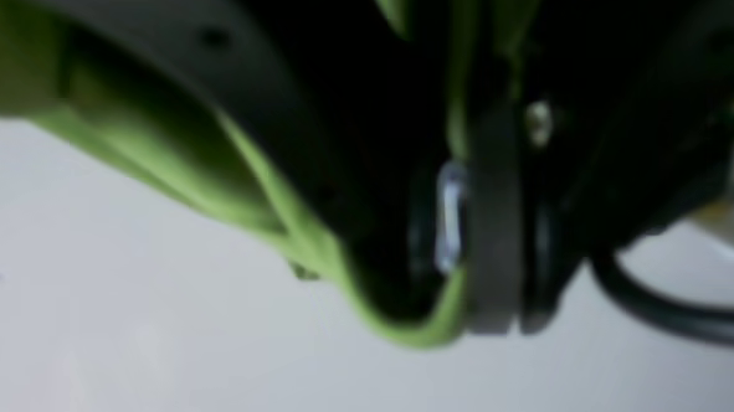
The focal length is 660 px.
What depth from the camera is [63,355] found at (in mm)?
222

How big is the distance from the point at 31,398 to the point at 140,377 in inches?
1.19

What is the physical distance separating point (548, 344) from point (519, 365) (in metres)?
0.014

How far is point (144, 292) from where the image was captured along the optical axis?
22.1 cm

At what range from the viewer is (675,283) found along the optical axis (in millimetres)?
261

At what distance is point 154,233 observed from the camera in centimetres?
21.5

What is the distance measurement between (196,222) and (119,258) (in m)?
0.025

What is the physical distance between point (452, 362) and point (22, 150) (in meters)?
0.154

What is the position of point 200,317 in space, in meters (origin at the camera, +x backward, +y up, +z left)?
(-0.226, -0.036, 0.054)

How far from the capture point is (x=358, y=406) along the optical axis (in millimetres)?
249

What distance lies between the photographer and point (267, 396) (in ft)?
0.789

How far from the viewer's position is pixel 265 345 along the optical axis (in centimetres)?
23.4

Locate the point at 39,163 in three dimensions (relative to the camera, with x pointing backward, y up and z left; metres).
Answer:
(-0.204, 0.012, 0.090)

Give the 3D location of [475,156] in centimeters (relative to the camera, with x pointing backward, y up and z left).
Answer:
(-9.0, 0.7, -1.5)

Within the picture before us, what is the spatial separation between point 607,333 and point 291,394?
0.129 meters

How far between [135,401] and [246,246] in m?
0.064

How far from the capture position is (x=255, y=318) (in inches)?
9.05

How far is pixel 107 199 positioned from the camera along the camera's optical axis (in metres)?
0.210
